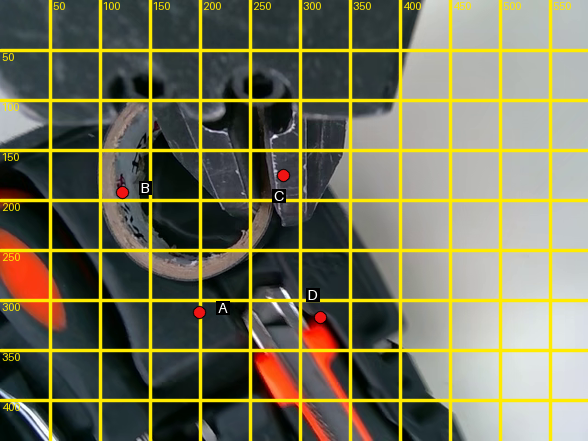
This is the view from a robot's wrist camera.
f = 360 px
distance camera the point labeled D ~12.9 cm
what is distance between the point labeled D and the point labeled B ~7.6 cm
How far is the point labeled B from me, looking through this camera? ~10.2 cm
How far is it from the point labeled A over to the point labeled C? ~6.9 cm
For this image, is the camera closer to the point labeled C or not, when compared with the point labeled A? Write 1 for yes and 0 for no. 1
